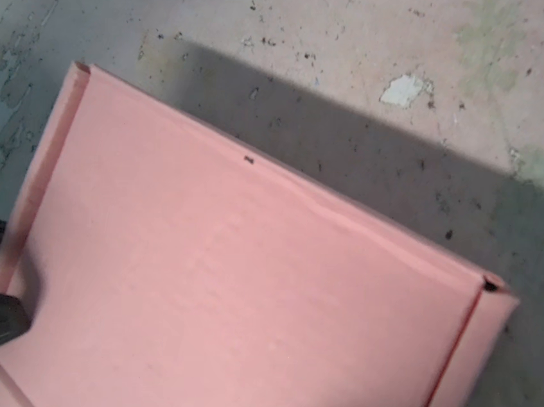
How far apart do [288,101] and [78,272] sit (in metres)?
0.09

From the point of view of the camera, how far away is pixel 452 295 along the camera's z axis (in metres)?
0.08

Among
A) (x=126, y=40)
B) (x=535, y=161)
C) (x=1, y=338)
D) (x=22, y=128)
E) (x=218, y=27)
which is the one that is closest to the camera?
(x=535, y=161)

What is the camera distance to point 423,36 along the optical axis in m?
0.14

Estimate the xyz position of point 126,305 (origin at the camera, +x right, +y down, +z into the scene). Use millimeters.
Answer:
(-41, 28, 137)

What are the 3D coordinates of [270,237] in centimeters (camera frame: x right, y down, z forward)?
(0.1, 0.8, 11.1)

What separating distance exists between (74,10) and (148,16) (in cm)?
5.7

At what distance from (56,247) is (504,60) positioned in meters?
0.15

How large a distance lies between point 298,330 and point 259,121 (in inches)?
3.65

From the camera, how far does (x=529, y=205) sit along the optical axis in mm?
113

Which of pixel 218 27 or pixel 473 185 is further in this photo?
pixel 218 27

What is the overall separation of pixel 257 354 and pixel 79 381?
0.07 meters

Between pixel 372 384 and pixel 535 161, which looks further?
pixel 535 161

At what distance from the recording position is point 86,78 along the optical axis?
0.16 metres

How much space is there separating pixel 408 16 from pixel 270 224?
87 mm

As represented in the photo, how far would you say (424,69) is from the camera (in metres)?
0.14

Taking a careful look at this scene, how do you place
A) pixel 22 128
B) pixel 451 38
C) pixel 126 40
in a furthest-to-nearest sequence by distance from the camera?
pixel 22 128 > pixel 126 40 > pixel 451 38

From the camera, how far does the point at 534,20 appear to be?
4.75 inches

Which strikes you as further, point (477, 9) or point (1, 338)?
point (1, 338)

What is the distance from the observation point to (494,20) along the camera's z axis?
0.13m

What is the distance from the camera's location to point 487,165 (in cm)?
12.1

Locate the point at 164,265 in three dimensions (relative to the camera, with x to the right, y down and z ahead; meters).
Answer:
(-0.029, 0.017, 0.130)

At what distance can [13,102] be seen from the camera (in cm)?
27.4
